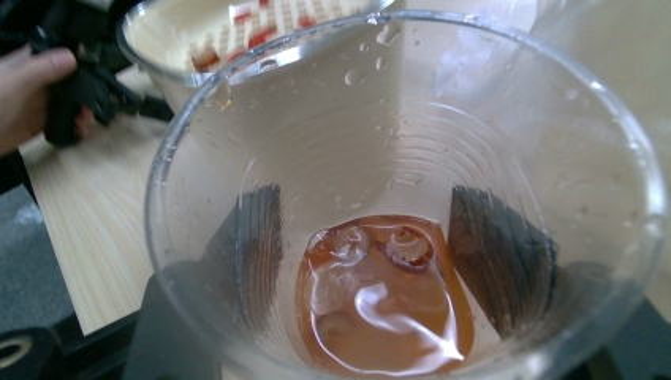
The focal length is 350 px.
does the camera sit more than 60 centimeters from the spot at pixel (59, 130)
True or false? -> False
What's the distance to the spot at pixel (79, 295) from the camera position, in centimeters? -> 24.7 centimeters
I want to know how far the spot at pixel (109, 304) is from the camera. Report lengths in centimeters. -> 23.8 centimeters
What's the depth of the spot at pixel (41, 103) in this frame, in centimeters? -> 31.3 centimeters
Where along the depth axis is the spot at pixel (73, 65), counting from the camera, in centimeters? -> 29.1 centimeters
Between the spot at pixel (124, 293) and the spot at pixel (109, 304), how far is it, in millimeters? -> 11 millimeters
